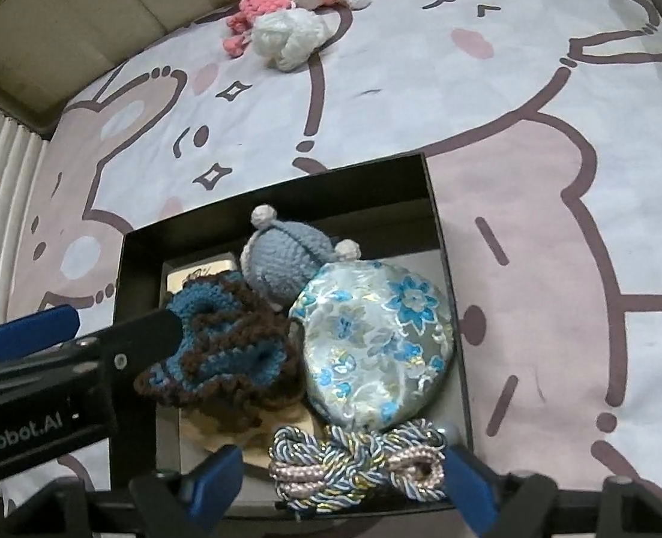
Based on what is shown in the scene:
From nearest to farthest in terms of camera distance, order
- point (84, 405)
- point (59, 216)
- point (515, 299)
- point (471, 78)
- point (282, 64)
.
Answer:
point (84, 405), point (515, 299), point (471, 78), point (282, 64), point (59, 216)

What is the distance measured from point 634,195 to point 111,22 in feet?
1.833

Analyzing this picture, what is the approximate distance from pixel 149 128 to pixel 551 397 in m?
0.426

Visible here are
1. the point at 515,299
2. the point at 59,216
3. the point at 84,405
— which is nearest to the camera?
the point at 84,405

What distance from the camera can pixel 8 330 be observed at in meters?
0.157

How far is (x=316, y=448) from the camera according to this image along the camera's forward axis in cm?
19.9

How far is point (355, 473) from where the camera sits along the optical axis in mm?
180

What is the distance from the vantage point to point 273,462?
19.4cm

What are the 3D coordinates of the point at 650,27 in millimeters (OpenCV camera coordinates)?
(290, -245, 294)

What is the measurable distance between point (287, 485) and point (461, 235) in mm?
180

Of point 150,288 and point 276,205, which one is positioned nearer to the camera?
point 276,205

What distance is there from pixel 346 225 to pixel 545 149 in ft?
0.493

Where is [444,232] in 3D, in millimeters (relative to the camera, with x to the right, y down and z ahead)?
(71, -24, 276)

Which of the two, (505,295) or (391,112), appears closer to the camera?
(505,295)

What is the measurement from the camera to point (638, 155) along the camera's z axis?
257 millimetres

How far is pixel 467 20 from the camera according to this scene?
13.62 inches

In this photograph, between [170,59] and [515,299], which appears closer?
[515,299]

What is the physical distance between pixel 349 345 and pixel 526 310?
10.6cm

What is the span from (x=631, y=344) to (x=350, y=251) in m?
0.175

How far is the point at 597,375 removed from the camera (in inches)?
8.43

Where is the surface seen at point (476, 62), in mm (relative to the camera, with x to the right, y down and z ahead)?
(115, -174, 325)

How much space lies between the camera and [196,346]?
217 millimetres

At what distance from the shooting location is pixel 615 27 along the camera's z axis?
302 millimetres
